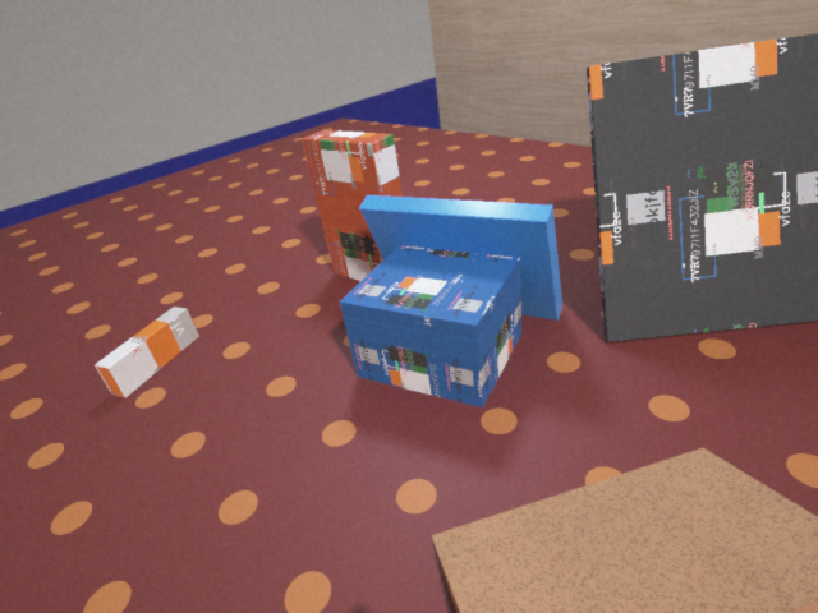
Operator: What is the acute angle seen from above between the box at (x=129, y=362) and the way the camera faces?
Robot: 28°
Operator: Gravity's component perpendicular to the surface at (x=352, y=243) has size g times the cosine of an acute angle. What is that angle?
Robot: 90°
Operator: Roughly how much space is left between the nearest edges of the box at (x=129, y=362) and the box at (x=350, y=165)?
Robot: 4.6 inches
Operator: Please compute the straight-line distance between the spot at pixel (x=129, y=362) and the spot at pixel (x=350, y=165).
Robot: 7.5 inches
